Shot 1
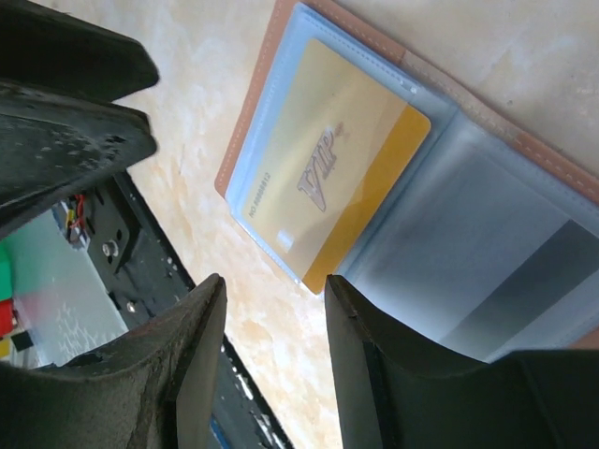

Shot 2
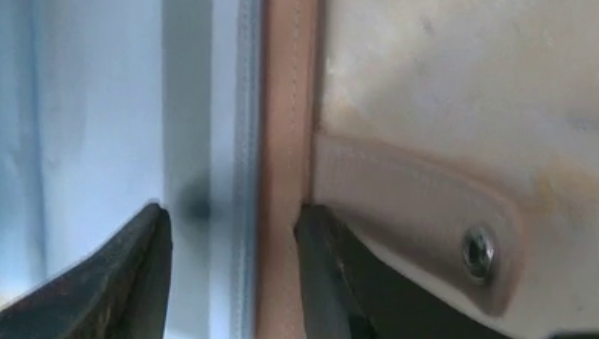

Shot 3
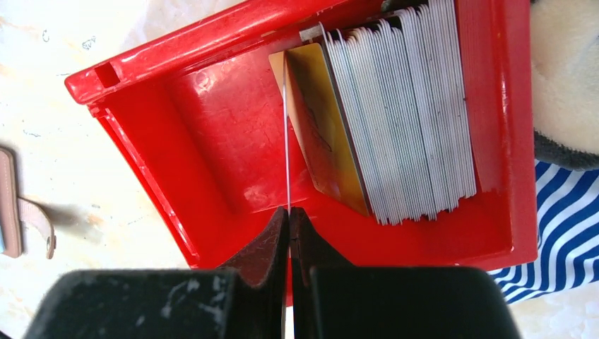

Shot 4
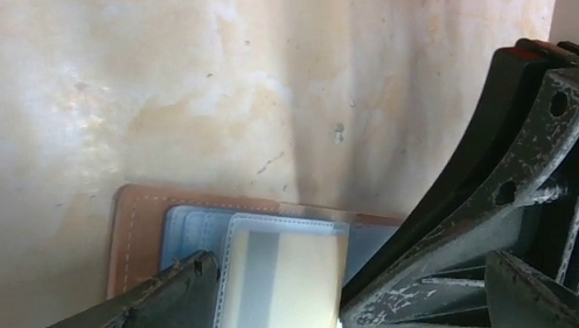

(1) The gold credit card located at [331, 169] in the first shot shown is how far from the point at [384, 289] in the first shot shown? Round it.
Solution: The point at [384, 289] in the first shot shown and the gold credit card located at [331, 169] in the first shot shown are 5 centimeters apart.
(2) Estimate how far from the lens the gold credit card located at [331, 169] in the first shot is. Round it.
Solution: The scene depth at the gold credit card located at [331, 169] in the first shot is 15 centimeters.
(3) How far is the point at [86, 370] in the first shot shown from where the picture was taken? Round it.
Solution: Seen from the camera, the point at [86, 370] in the first shot shown lies at a depth of 6 centimeters.
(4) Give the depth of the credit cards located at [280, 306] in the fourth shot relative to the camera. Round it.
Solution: Relative to the camera, the credit cards located at [280, 306] in the fourth shot sits at a depth of 17 centimeters.
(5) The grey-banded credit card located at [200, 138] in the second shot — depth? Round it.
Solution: The grey-banded credit card located at [200, 138] in the second shot is at a depth of 16 centimeters.
